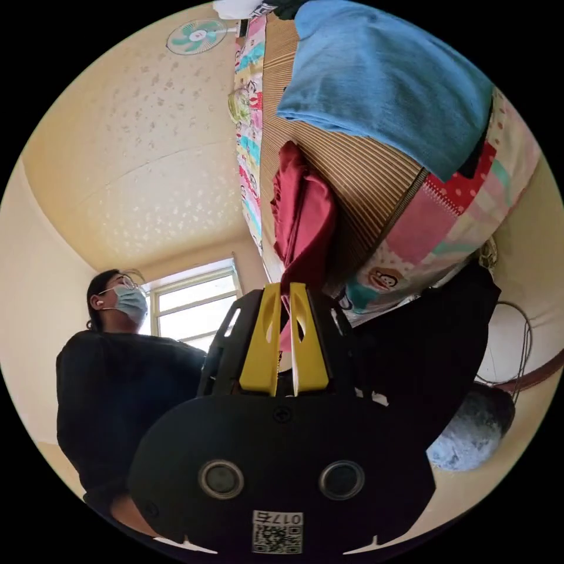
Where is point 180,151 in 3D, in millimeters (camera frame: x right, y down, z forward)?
(-982, -1338, 1124)

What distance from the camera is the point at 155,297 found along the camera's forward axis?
2.285 metres

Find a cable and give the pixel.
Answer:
(523,352)

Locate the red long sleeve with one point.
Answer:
(306, 229)

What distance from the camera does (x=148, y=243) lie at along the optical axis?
6.282 feet

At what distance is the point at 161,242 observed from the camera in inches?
79.34

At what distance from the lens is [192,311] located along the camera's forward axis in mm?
2227

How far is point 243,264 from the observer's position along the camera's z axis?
2.314m

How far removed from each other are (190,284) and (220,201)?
1.364m

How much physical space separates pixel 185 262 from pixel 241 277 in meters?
0.983

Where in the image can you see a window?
(197, 306)

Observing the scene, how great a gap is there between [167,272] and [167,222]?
0.843m

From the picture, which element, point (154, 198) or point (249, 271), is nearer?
point (154, 198)

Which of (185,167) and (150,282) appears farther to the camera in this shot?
(150,282)

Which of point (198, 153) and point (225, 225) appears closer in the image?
point (198, 153)

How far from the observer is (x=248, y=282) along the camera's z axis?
2.214 m

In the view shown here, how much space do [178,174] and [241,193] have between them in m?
0.799

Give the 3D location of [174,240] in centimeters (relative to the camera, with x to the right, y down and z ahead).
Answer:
(-155.5, -67.6, 209.1)

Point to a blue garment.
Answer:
(387, 81)

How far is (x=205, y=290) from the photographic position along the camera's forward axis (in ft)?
7.953

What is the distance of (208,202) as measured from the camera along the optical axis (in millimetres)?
1808
